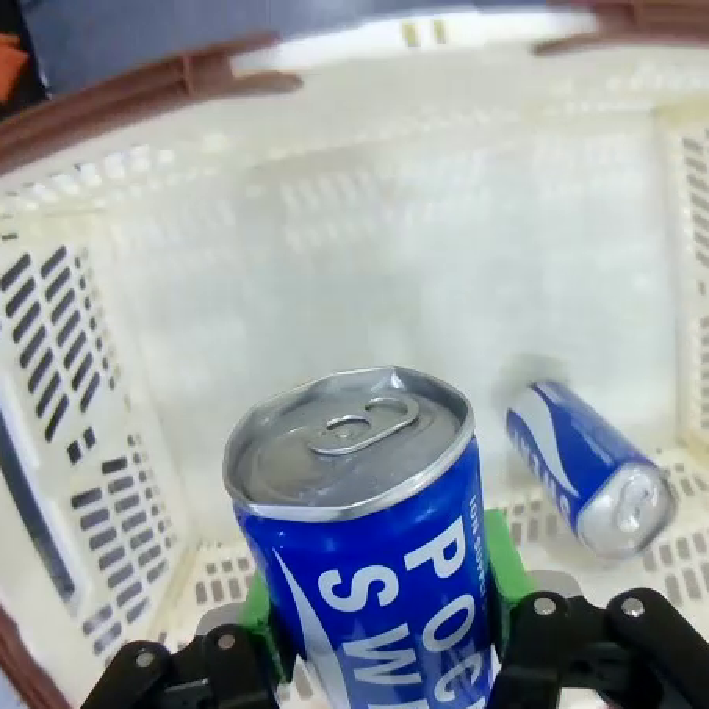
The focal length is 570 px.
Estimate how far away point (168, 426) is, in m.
0.346
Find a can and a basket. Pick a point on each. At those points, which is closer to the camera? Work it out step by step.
Can: at (356, 489), depth ≈ 10.5 cm
Basket: at (467, 196), depth ≈ 32.4 cm
Compare the depths: 10.5 < 32.4
Answer: can
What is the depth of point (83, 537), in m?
0.242
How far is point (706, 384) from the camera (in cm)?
33.5
